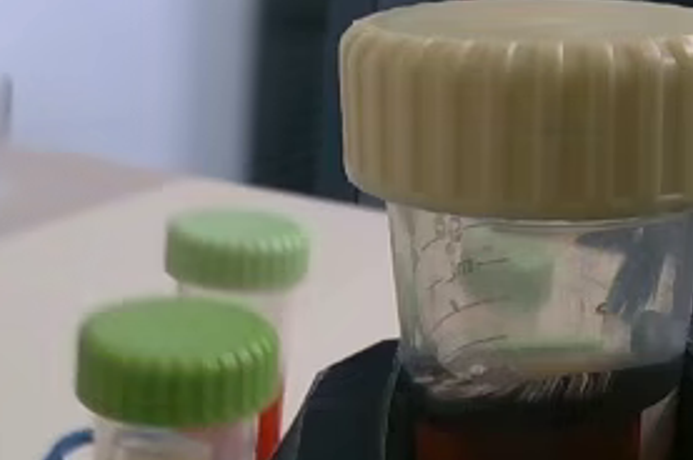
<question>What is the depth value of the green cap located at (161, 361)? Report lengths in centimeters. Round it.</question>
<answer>About 17 cm.</answer>
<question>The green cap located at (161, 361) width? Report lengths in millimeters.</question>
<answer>Close to 35 mm.</answer>
